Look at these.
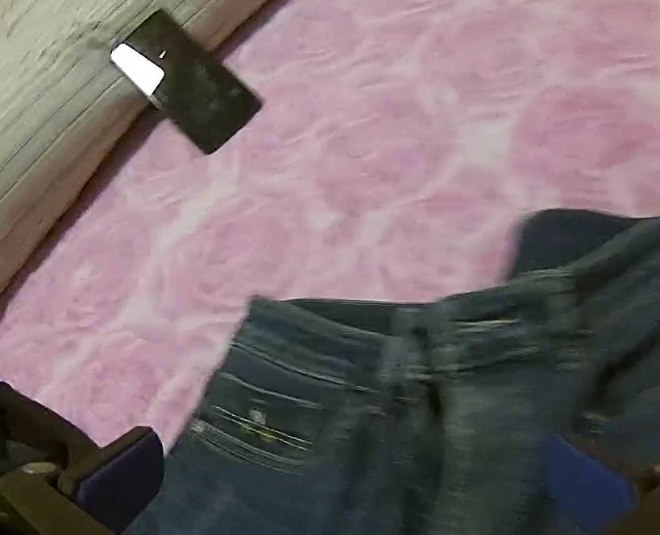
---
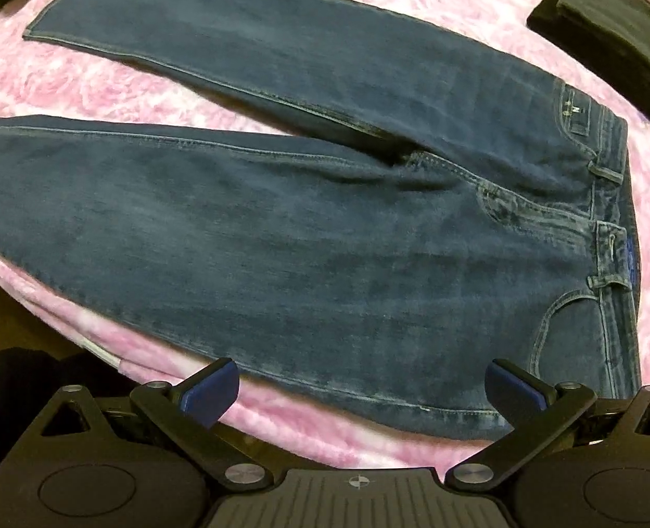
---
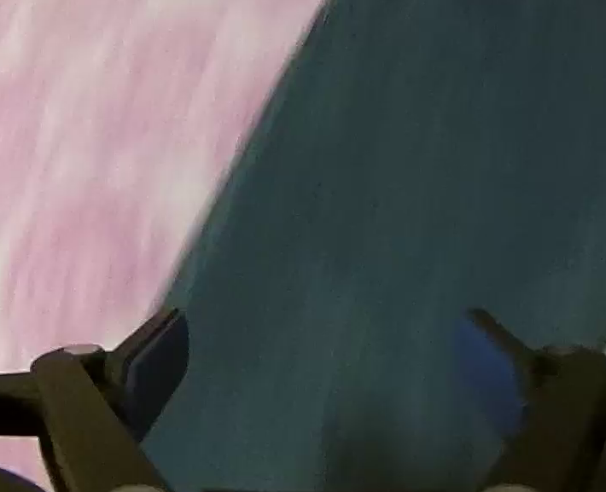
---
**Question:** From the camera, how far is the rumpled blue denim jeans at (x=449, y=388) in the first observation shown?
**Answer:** 323 mm

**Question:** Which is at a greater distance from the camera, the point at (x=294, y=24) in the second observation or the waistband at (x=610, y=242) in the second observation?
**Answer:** The point at (x=294, y=24) in the second observation

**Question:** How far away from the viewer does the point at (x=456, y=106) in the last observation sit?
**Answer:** 359 mm

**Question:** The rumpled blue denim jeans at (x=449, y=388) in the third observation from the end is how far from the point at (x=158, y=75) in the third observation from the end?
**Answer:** 409 mm

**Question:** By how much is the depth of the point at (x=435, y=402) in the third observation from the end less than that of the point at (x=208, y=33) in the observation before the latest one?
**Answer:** 53 mm

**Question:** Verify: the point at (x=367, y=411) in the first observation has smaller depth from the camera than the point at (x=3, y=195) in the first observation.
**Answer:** Yes

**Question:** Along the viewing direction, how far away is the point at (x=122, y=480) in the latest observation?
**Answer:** 69 mm

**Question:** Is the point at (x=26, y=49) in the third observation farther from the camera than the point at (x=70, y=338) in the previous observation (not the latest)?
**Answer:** Yes

